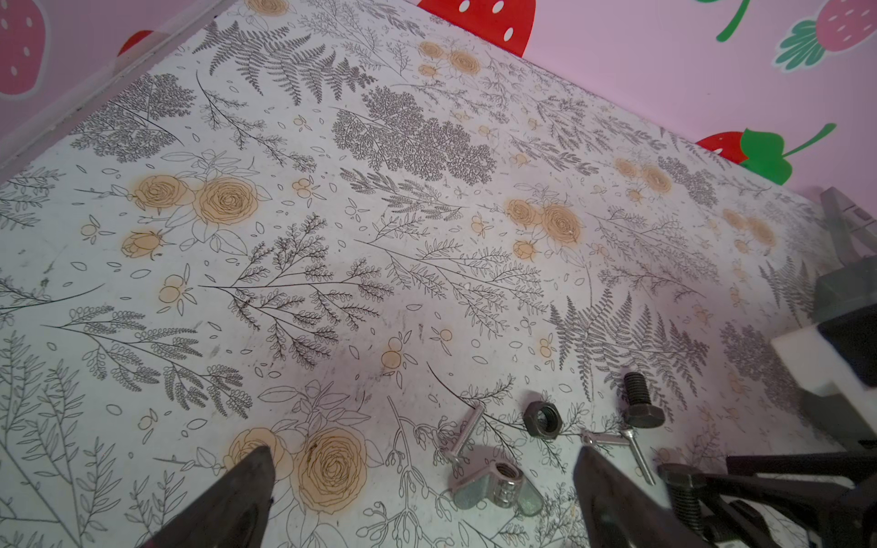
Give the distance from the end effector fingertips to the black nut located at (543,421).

The black nut located at (543,421) is 139mm away.

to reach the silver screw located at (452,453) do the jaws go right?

yes

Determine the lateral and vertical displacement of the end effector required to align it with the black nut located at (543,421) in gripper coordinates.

Move the gripper 77mm to the right and 81mm down.

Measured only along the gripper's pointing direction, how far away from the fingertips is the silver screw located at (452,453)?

57mm from the fingertips.

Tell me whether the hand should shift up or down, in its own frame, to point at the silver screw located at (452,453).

You'd move down.

